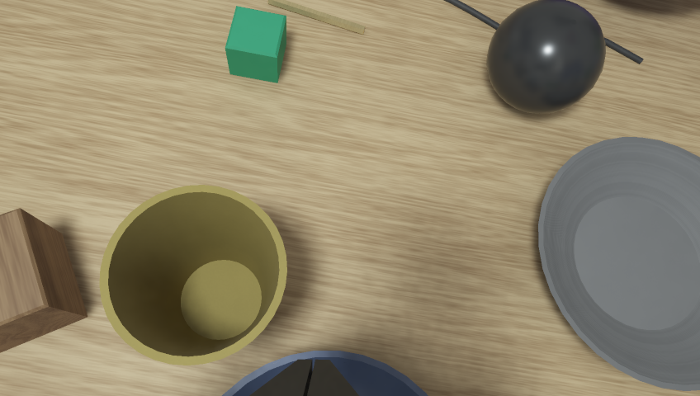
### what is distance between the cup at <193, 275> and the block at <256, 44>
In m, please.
0.134 metres.

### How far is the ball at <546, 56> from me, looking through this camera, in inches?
10.7 inches.

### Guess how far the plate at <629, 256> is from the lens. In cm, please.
30.0 centimetres.

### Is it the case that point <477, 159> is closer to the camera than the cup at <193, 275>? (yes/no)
No.

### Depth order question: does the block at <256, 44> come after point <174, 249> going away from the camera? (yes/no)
Yes.

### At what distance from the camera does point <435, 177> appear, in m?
0.306 metres.

